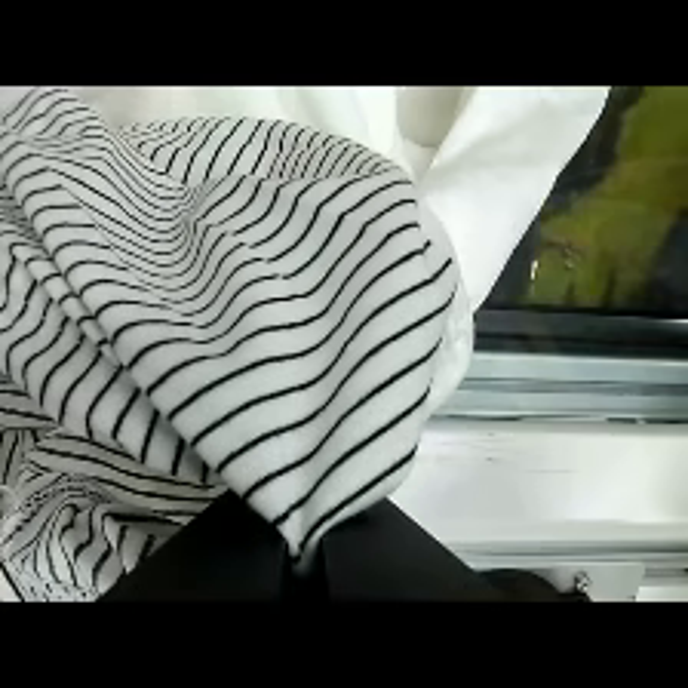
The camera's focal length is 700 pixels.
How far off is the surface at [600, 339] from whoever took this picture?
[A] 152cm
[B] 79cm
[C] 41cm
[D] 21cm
[C] 41cm
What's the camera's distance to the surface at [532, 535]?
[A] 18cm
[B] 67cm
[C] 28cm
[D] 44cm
[D] 44cm
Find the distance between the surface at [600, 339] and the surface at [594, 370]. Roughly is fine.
2cm.
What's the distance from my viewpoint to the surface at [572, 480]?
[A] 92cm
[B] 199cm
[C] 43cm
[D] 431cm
[C] 43cm
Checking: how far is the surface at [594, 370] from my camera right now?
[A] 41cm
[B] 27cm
[A] 41cm
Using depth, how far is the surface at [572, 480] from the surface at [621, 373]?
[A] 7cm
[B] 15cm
[A] 7cm
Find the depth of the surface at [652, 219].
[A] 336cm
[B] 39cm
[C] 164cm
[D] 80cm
[B] 39cm
